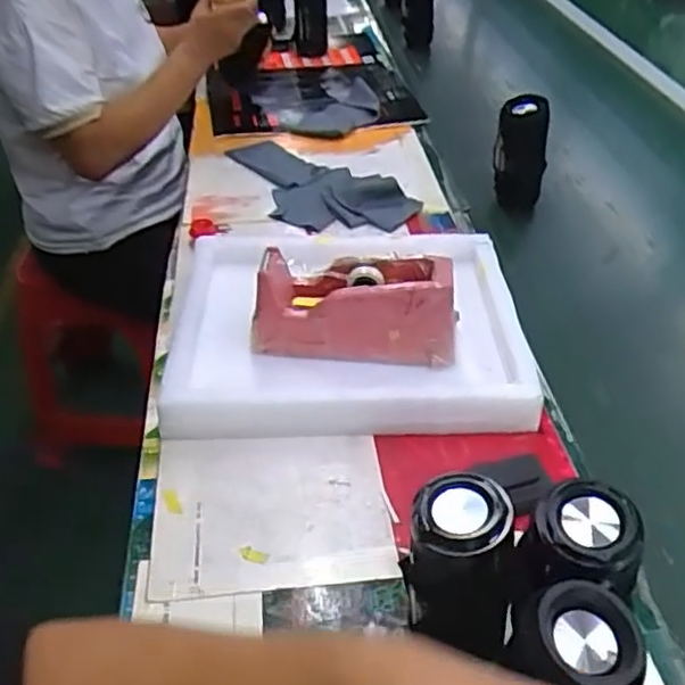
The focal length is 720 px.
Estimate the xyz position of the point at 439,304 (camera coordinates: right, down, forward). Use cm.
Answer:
(9.2, -3.6, 67.8)

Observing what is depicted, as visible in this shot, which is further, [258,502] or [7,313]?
[7,313]

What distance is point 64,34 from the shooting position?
3.414ft

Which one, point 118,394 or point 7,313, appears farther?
point 118,394

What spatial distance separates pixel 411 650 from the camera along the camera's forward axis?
0.281 metres

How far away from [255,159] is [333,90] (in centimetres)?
33.8

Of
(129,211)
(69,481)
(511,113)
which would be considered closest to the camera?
(511,113)

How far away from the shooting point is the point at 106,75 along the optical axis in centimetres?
117.9

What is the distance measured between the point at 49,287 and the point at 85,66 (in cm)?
51.8

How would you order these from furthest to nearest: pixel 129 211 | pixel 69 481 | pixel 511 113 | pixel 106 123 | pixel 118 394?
1. pixel 118 394
2. pixel 69 481
3. pixel 129 211
4. pixel 106 123
5. pixel 511 113

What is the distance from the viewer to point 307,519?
0.598 metres

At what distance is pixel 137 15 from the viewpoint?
126.2cm

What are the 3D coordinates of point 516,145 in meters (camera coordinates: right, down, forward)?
(0.244, -0.277, 1.010)

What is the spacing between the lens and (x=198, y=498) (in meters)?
0.621

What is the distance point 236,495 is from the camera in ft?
2.041

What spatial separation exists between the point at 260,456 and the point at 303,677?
0.369 metres

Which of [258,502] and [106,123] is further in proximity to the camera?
[106,123]

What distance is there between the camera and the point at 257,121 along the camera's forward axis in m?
1.217

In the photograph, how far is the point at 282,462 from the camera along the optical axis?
0.656 metres

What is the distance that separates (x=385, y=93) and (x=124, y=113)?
1.544ft

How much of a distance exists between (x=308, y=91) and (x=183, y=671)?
1.210 meters

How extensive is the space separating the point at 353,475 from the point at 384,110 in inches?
33.10

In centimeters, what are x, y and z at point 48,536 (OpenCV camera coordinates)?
(-58.2, 38.4, 142.3)
